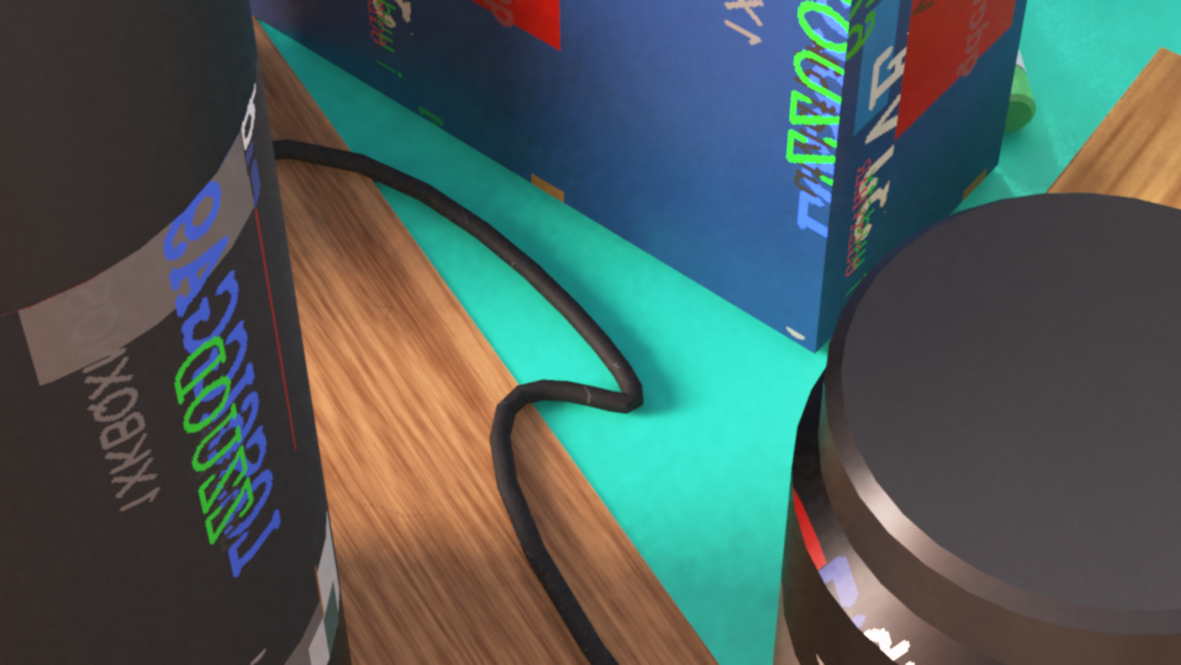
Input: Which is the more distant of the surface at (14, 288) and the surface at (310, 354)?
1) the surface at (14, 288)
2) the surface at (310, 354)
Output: 2)
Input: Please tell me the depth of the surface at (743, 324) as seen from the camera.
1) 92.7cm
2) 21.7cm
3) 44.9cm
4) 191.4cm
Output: 3)
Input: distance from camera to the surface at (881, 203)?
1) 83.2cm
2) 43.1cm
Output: 2)
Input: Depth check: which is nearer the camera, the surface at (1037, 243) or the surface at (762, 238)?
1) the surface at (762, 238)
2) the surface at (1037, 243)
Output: 2)
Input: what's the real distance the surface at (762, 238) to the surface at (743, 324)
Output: 2.3cm
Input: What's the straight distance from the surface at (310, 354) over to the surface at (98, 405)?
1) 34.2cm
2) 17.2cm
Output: 2)
